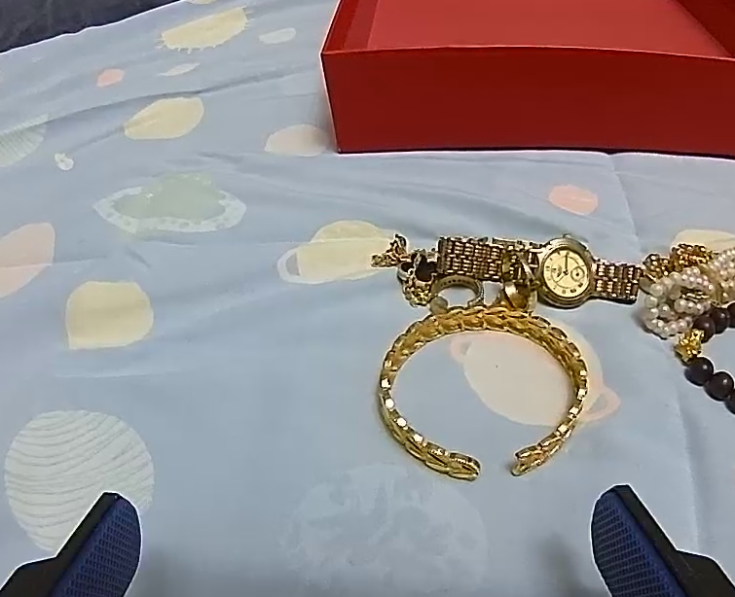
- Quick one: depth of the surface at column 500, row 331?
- 18 cm
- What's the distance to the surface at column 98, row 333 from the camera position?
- 20 cm
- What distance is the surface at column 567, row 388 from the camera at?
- 17 cm
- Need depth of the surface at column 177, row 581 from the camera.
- 13 cm
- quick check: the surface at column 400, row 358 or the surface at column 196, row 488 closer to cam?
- the surface at column 196, row 488
